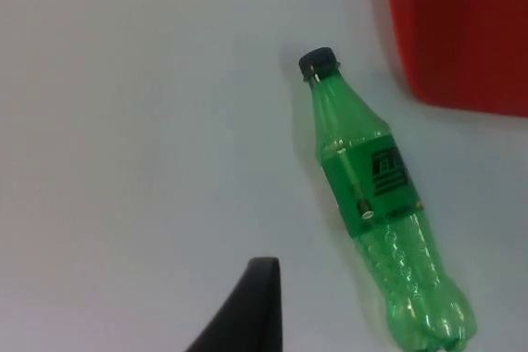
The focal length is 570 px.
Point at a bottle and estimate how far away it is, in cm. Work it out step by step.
Location: (432, 319)
Opposite edges: (344, 220), (414, 189)
Size in pixels = sqrt((414 - 344)^2 + (220 - 189)^2) = 77 px
Physical size: about 5.6 cm
Distance from the camera = focal length * physical size / size in pixels = 570 * 5.6 / 77 = 41.5 cm
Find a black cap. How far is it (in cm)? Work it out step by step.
Location: (320, 60)
Opposite edges: (300, 68), (334, 55)
Size in pixels = sqrt((334 - 300)^2 + (68 - 55)^2) = 36 px
Physical size: about 2.9 cm
Distance from the camera = focal length * physical size / size in pixels = 570 * 2.9 / 36 = 45.9 cm
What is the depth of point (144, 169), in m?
0.42
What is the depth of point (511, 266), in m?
0.48
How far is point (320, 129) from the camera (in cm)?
43.7
